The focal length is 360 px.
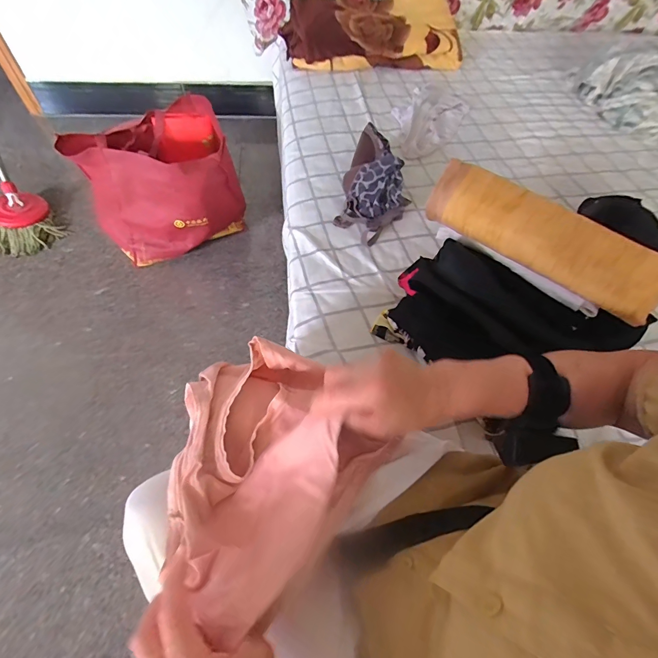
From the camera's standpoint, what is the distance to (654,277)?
16.45 inches

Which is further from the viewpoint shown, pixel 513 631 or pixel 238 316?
pixel 238 316

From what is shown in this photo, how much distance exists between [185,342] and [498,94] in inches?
43.39

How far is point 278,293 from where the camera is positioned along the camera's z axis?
1.100 m

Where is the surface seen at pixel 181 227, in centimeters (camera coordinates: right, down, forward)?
(-42.7, -29.5, 105.1)

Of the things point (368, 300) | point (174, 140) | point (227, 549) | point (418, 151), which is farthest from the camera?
point (174, 140)

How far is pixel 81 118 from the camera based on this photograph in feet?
5.666

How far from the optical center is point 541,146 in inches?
34.57

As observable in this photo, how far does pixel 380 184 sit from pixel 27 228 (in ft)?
3.979

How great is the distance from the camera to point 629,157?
88.6 cm

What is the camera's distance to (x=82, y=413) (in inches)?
34.90

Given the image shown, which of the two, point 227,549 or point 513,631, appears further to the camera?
point 227,549

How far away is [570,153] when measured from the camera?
861 millimetres

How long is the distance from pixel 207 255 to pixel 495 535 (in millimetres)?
1125

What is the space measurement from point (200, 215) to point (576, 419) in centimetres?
101.1

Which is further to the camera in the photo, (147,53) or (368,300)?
(147,53)

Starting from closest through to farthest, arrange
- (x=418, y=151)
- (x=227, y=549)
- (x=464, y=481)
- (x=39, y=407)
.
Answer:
1. (x=227, y=549)
2. (x=464, y=481)
3. (x=418, y=151)
4. (x=39, y=407)

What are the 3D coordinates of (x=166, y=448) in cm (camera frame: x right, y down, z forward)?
(-38.3, 28.1, 85.2)

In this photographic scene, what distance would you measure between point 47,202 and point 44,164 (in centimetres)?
26.9

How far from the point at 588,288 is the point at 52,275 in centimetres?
134.9

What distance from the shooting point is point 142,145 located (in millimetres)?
1072

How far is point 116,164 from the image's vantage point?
92.5 cm

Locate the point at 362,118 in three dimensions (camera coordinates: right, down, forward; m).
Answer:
(0.083, -0.516, 0.889)
